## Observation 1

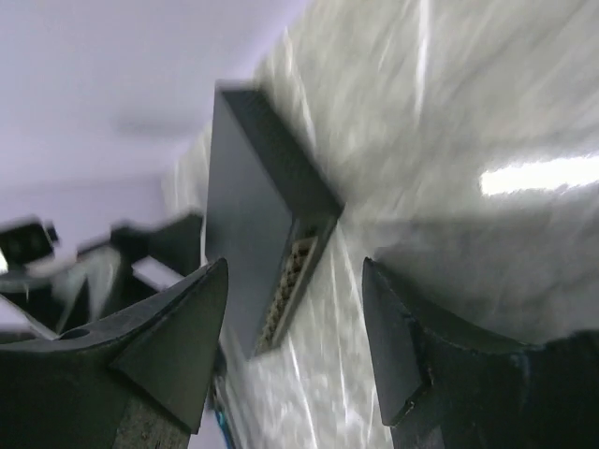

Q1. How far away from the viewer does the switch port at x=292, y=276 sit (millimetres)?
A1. 184

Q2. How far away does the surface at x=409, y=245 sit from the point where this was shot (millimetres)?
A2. 128

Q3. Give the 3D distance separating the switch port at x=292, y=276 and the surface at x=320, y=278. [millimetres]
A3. 16

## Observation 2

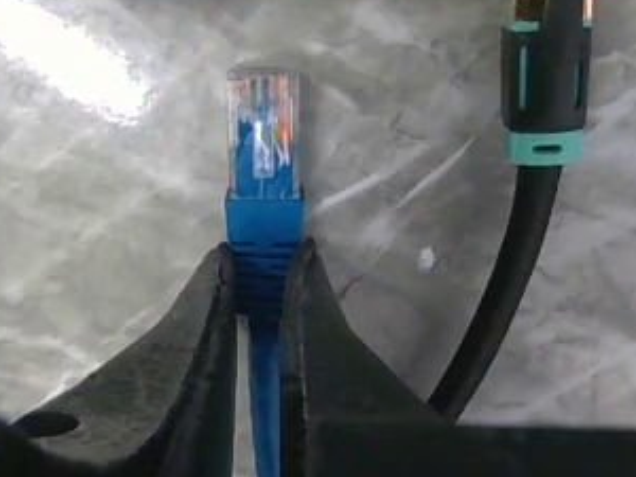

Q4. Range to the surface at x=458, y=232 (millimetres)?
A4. 149

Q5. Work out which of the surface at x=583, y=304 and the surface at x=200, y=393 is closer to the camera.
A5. surface at x=200, y=393

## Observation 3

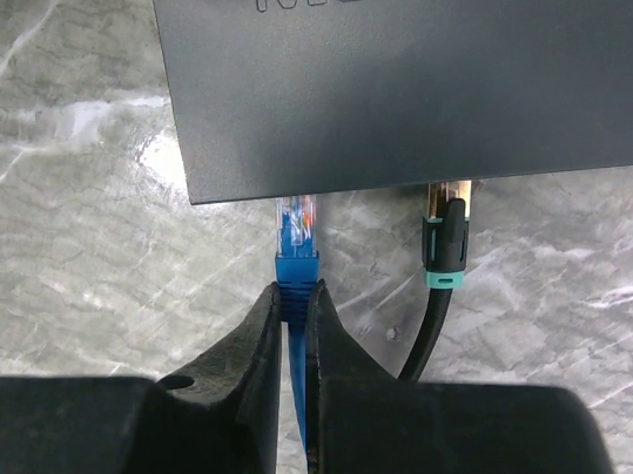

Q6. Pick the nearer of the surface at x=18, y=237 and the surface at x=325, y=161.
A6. surface at x=325, y=161

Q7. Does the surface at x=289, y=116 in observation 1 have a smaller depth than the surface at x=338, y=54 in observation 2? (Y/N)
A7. N

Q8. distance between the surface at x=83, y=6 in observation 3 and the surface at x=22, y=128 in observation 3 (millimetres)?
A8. 42

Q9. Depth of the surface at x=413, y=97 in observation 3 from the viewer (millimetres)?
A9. 111

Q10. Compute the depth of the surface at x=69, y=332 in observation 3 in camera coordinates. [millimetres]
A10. 165

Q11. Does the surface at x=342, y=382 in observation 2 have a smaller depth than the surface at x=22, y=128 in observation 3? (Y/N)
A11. Y

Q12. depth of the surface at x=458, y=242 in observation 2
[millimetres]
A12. 150

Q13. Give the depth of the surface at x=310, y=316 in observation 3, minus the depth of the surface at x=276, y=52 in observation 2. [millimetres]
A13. -23

